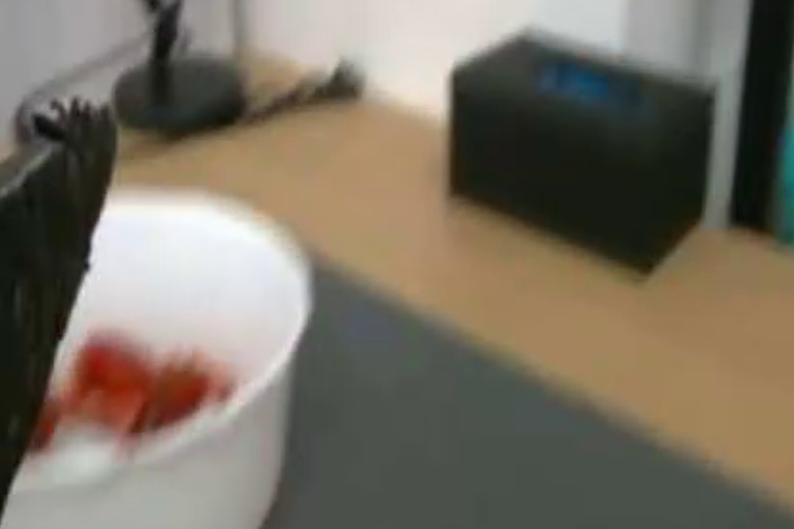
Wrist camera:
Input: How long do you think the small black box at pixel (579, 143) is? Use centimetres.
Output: About 22.4 centimetres, I think.
